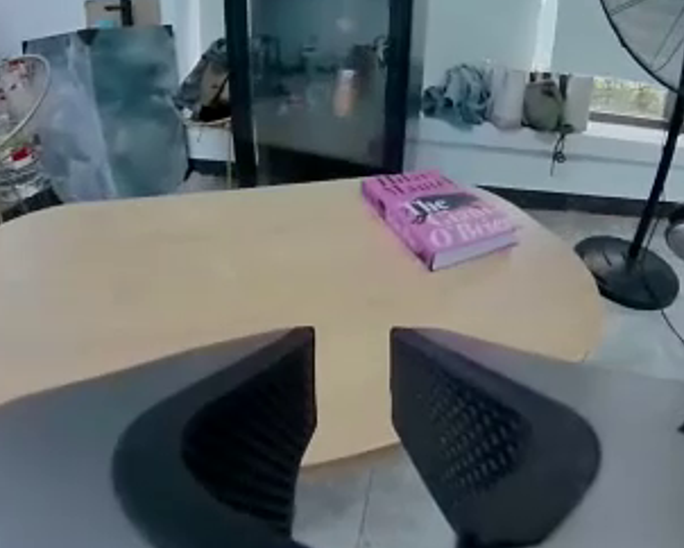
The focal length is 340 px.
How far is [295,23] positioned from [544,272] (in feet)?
2.072

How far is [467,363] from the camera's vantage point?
9.5cm

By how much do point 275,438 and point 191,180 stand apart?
1.853 m

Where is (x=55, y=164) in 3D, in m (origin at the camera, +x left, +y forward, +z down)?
(1.346, 1.285, -0.410)

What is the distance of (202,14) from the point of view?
52.84 inches

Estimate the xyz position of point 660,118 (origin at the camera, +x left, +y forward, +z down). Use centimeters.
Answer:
(-170.4, 126.6, -68.5)

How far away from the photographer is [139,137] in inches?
51.63

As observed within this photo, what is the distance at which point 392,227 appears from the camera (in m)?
0.523

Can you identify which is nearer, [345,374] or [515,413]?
[515,413]

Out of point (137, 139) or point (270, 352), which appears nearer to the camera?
point (270, 352)

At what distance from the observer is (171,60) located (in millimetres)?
1317

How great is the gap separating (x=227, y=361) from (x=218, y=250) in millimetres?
415

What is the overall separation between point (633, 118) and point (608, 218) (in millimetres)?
560

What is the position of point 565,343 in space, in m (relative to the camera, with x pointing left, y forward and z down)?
(-0.236, 0.343, 0.087)

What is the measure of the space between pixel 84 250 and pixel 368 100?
22.91 inches

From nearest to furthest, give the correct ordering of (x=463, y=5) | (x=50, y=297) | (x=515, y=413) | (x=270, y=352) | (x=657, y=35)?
(x=515, y=413) < (x=270, y=352) < (x=50, y=297) < (x=657, y=35) < (x=463, y=5)

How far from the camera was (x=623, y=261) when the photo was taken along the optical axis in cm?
108.2

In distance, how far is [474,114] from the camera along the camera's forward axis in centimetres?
122.6

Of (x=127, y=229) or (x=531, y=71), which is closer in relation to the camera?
(x=127, y=229)

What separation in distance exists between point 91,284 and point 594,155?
172.7 cm

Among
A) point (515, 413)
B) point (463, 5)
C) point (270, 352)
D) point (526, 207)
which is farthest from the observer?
point (526, 207)

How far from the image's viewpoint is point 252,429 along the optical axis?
9.7 cm

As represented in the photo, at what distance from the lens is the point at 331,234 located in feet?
1.700
